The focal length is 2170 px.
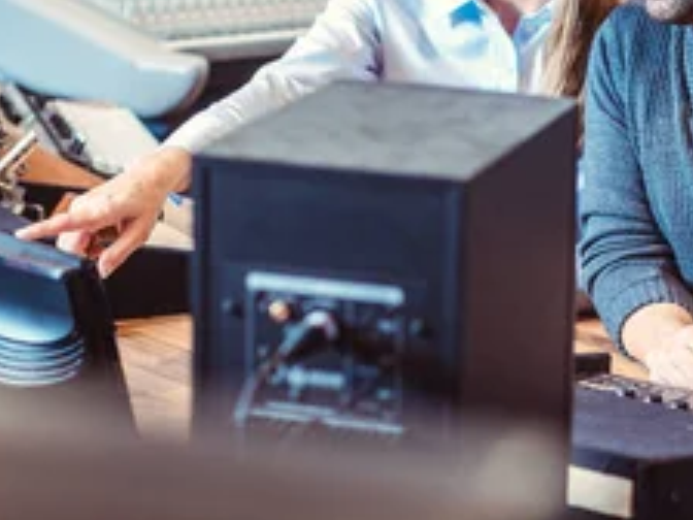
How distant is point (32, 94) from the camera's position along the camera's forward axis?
3.29 meters

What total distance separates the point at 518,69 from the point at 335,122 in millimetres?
1450

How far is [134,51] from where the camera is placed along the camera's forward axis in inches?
134

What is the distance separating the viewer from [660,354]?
2.04 m

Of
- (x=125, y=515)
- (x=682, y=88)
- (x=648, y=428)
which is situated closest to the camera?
(x=125, y=515)

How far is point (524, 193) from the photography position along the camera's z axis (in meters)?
1.19

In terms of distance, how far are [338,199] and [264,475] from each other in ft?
1.37

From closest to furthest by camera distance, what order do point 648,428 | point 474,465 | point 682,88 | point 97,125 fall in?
point 474,465 < point 648,428 < point 682,88 < point 97,125

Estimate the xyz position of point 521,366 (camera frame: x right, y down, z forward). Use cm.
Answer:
(10, 6, 121)

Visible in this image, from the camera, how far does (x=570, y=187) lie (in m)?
1.28

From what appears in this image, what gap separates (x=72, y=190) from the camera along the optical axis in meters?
2.44

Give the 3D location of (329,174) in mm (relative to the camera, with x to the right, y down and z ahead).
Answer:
(-9, -43, 1105)

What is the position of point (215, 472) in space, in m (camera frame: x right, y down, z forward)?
(-0.04, 0.07, 0.70)

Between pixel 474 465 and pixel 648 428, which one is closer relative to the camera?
pixel 474 465

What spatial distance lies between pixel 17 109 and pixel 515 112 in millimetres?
1722

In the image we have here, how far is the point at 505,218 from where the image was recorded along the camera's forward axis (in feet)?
3.79

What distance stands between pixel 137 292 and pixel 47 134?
0.60 m

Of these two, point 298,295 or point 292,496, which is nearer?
point 292,496

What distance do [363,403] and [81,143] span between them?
177 cm

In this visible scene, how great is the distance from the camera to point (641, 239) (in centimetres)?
231

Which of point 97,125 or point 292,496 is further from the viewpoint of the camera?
point 97,125

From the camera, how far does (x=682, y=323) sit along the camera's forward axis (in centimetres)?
213

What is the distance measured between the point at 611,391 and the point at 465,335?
2.17ft
